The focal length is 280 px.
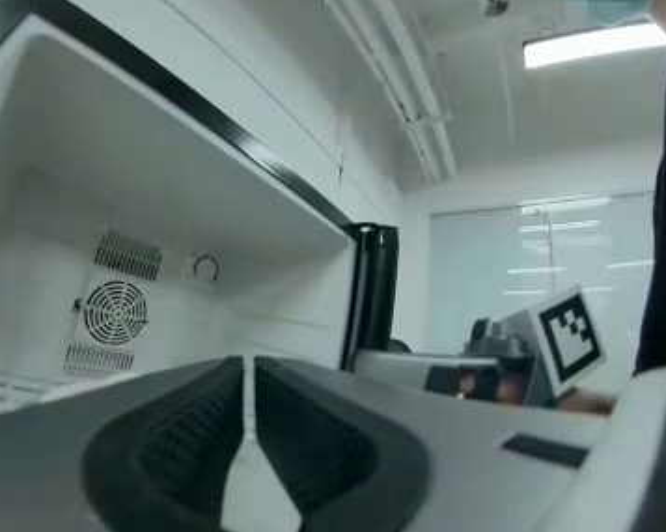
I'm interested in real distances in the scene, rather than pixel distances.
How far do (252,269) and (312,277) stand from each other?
0.106 metres

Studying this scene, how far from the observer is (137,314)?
29.5 cm

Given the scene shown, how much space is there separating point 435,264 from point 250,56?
2.326 metres

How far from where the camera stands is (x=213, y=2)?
865mm

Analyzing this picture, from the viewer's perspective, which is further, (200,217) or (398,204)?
(398,204)

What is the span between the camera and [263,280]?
40.4cm

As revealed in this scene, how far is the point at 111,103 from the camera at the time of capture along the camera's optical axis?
119mm

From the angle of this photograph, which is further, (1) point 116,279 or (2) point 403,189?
(2) point 403,189

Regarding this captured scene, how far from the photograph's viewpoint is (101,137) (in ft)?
0.487

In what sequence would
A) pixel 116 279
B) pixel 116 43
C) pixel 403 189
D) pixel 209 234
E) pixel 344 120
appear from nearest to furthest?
pixel 116 43 → pixel 116 279 → pixel 209 234 → pixel 344 120 → pixel 403 189

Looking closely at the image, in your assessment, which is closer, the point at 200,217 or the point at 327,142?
the point at 200,217

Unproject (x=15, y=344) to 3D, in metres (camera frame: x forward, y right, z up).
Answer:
(0.176, -0.314, -0.101)

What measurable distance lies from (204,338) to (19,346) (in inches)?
9.85

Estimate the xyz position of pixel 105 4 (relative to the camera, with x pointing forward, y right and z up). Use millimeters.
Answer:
(469, -683, 845)

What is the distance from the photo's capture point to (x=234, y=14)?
3.215ft

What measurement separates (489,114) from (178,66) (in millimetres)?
3154

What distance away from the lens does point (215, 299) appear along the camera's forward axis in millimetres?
414

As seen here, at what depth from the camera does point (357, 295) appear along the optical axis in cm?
35.3

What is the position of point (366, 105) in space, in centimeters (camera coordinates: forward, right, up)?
(229.9, 35.6, 139.2)

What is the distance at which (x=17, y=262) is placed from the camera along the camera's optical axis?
6.92 inches

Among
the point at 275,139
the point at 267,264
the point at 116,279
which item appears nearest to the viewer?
the point at 116,279

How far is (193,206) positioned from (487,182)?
300.9 centimetres

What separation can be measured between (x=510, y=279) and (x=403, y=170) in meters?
1.516
